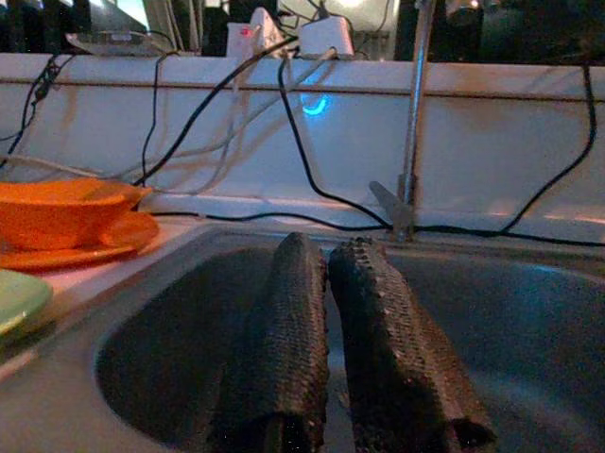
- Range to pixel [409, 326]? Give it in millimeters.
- Approximately 65 mm.
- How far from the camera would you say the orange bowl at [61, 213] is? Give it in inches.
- Approximately 14.3 in.
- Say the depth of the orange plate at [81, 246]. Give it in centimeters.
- Approximately 40.3 cm.
